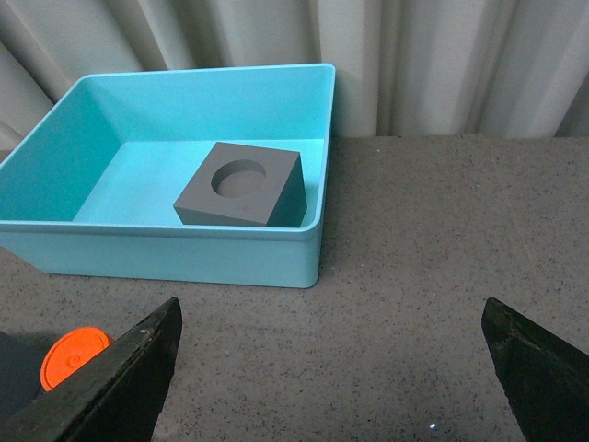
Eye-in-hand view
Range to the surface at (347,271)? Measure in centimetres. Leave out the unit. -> 35.1
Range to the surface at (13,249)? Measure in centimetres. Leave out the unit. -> 34.1
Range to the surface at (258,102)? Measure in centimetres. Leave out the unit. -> 44.8
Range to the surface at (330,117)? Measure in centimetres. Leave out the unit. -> 34.3
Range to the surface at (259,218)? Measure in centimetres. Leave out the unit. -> 29.6
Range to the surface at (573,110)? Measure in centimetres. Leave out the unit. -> 44.4
